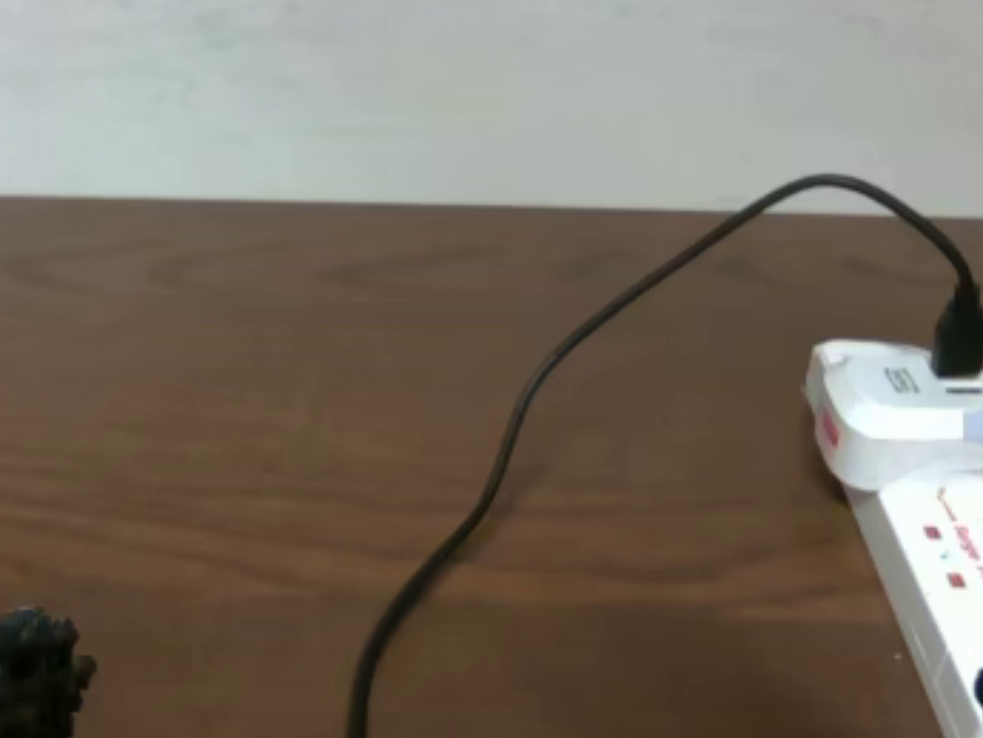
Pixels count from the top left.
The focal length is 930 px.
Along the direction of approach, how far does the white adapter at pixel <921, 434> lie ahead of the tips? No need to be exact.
8in
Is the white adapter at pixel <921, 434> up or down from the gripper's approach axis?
down
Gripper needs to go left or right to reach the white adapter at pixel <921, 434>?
right
